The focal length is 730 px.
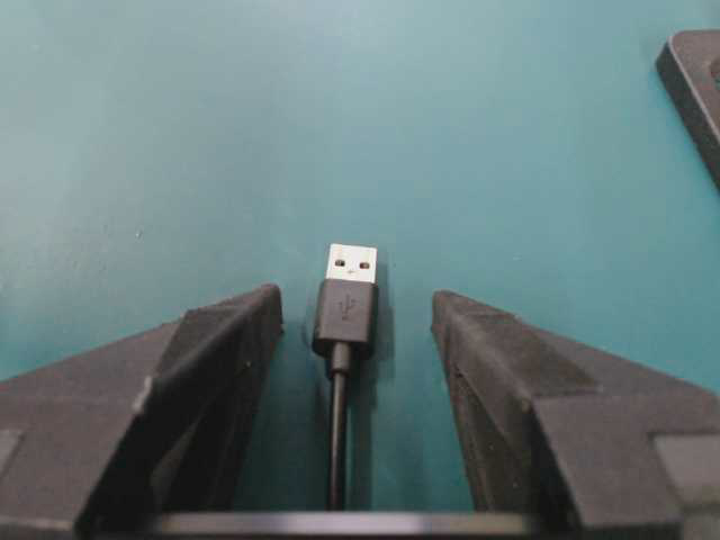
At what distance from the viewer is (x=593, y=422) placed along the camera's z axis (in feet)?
0.265

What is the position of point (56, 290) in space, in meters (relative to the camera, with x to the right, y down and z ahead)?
(-0.065, 0.002, 0.158)

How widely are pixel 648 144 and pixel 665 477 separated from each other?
0.134 m

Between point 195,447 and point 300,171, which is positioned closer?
point 195,447

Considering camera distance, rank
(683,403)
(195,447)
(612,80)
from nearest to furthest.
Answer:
(683,403)
(195,447)
(612,80)

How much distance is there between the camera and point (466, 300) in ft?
0.462

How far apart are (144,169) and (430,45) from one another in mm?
86

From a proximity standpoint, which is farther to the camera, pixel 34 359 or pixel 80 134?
pixel 80 134

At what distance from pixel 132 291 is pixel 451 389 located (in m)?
0.072

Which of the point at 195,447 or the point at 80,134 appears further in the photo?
the point at 80,134

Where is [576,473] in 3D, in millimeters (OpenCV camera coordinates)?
(24, 21, 79)

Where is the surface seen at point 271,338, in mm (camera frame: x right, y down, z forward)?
(-17, 12, 151)

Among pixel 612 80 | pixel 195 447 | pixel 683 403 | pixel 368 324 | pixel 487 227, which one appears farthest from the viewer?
pixel 612 80

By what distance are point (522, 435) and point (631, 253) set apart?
0.092m

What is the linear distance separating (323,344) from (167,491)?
45 millimetres

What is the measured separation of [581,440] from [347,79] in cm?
13.9

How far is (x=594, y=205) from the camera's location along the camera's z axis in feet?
0.589

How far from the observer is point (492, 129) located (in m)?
0.190

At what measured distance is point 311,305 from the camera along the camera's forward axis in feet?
0.526

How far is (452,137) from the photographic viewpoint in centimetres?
18.8

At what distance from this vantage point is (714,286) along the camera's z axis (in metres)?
0.170

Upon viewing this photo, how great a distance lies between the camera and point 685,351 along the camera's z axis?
0.161 meters

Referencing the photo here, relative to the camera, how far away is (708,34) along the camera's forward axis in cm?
19.9
